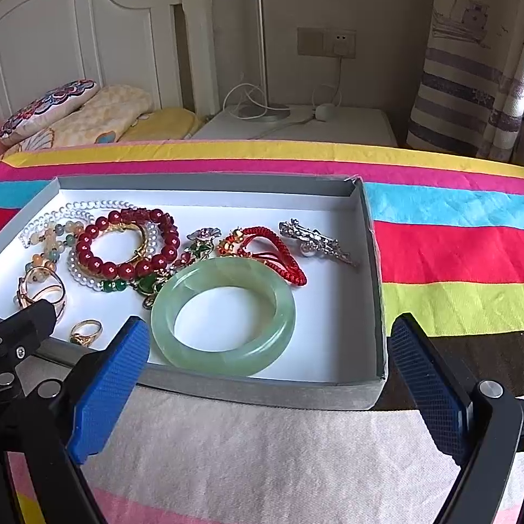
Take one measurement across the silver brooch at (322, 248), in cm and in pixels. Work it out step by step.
Actual span: about 5.6 cm
Edges: (278, 226), (355, 265)
Span in the image = sqrt((355 - 278)^2 + (265 - 226)^2) = 86 px
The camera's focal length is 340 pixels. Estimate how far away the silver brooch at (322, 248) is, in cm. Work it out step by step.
Depth = focal length * actual span / span in the image = 340 * 5.6 / 86 = 22.1 cm
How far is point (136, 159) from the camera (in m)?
0.380
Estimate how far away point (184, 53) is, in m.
0.951
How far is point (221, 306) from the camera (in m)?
0.194
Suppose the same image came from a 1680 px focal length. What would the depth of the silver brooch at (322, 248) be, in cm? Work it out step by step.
Depth = focal length * actual span / span in the image = 1680 * 5.6 / 86 = 109.4 cm
